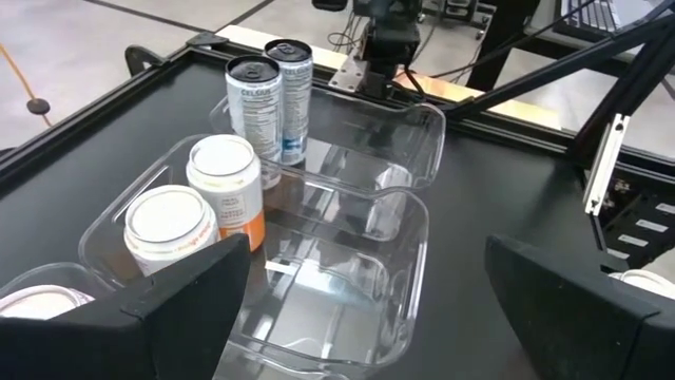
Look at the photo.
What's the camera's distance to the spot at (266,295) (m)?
0.355 m

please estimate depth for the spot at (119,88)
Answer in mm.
555 mm

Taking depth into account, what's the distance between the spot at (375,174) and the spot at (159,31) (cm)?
306.8 cm

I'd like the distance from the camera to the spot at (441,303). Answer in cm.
37.3 cm

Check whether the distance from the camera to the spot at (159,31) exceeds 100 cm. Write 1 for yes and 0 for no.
1

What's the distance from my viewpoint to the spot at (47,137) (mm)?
457 mm

